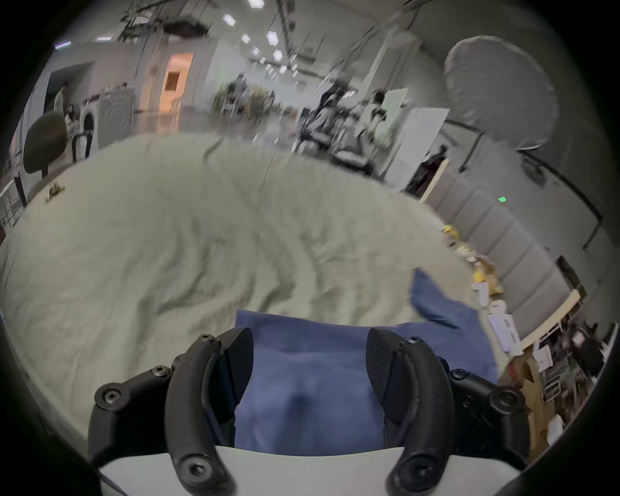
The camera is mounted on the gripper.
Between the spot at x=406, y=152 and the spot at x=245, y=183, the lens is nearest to the spot at x=245, y=183.
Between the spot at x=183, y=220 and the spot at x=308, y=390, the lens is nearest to the spot at x=308, y=390.
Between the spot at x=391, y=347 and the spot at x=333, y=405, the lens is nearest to the spot at x=391, y=347.
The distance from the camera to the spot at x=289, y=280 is 27.6 centimeters.
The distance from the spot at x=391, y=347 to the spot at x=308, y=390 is 13.6 centimeters.
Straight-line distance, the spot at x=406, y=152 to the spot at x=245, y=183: 329.3 centimeters.
